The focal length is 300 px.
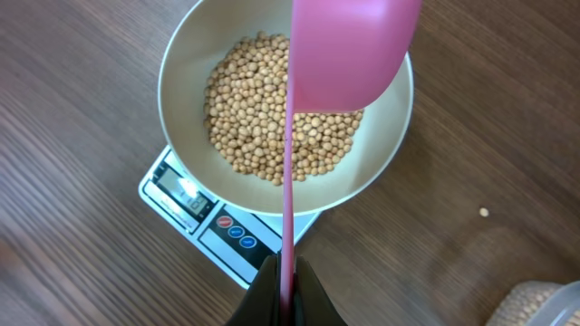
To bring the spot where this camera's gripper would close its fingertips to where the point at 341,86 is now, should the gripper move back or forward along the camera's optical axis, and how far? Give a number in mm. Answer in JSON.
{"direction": "forward", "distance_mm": 29}

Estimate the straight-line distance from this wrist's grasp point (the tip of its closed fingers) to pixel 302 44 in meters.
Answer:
0.082

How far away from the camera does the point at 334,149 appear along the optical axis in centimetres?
24.2

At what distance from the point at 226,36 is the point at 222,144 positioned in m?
0.086

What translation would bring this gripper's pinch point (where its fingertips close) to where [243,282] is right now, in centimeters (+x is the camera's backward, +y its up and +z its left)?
(-17.5, -7.6, 4.0)

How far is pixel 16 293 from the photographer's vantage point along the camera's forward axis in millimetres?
299

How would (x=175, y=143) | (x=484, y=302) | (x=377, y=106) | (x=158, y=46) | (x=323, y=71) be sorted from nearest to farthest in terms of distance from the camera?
(x=323, y=71) < (x=175, y=143) < (x=377, y=106) < (x=484, y=302) < (x=158, y=46)

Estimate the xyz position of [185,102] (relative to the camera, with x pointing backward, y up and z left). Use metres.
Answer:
(-0.221, 0.045, 0.077)

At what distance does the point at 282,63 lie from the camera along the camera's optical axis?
23.8 cm

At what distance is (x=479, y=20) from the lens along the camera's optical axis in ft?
0.947

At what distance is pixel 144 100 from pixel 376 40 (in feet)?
0.876

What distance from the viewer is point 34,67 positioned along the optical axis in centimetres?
31.6

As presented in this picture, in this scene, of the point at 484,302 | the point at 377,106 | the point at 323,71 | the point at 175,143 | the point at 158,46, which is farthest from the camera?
the point at 158,46

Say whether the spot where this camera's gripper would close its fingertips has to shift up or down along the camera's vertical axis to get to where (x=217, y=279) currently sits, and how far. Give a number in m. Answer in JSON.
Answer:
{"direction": "down", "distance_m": 0.079}

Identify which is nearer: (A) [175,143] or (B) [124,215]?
(A) [175,143]

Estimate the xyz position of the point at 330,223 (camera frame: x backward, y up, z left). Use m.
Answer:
(-0.283, -0.058, -0.042)

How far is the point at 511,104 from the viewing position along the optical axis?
0.921 feet

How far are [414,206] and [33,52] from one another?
43.2cm

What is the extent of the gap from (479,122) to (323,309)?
0.292 m

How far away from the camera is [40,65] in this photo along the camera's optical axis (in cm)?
31.6

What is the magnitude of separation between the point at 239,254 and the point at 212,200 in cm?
5.5

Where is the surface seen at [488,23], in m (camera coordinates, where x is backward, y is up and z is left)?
(-0.288, 0.137, -0.199)

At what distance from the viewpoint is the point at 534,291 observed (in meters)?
0.241

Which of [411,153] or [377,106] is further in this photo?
[411,153]

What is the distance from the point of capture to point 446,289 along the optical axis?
27.2cm

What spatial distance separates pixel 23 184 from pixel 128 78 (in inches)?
6.22

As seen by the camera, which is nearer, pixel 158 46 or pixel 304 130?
pixel 304 130
